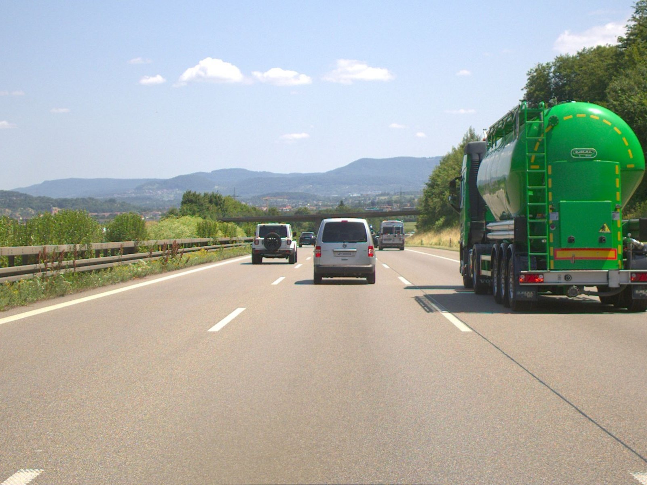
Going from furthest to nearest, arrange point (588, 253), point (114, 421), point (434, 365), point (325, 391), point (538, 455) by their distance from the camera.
point (588, 253) > point (434, 365) > point (325, 391) > point (114, 421) > point (538, 455)

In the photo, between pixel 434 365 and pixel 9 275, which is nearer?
pixel 434 365

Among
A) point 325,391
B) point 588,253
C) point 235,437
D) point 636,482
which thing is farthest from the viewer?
point 588,253

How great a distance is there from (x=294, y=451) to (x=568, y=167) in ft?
49.3

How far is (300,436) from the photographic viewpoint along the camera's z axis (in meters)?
10.1

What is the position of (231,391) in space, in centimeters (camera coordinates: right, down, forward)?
(-85, 136, 1273)

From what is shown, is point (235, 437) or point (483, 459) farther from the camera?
point (235, 437)

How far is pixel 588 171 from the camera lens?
77.9ft

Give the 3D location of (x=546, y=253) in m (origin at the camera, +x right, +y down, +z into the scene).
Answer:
(3.83, 0.19, 23.85)

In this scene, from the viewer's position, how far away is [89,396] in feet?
40.5

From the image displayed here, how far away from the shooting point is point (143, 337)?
19004 mm

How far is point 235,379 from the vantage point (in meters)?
13.8

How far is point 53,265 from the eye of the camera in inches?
1216

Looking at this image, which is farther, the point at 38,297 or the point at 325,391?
the point at 38,297

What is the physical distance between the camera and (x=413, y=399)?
40.3ft

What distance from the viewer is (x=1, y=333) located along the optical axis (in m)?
19.5

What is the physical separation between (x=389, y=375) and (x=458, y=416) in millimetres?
3136

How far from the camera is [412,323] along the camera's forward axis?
2185 centimetres

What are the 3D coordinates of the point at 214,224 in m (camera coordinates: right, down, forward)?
(-5.79, -0.97, 73.51)

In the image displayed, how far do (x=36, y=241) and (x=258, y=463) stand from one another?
24.2 meters

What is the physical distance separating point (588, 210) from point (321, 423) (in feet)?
45.0

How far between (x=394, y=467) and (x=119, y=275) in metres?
29.0

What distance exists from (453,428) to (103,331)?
10.2 meters
